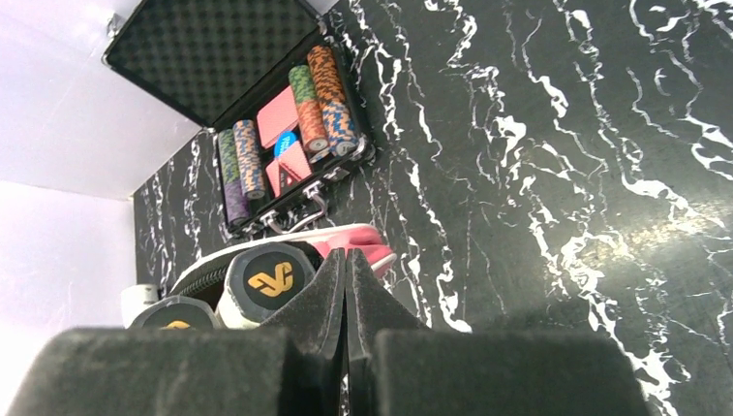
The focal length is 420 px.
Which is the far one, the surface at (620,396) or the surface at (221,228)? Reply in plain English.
the surface at (221,228)
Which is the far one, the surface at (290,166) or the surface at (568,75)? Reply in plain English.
the surface at (290,166)
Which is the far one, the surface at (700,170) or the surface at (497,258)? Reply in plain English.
the surface at (497,258)
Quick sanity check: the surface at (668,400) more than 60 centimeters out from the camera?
no
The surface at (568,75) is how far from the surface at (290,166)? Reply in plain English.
Around 38.7 centimeters, point to point.
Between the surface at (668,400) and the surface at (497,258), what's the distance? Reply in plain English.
roughly 17.8 centimeters
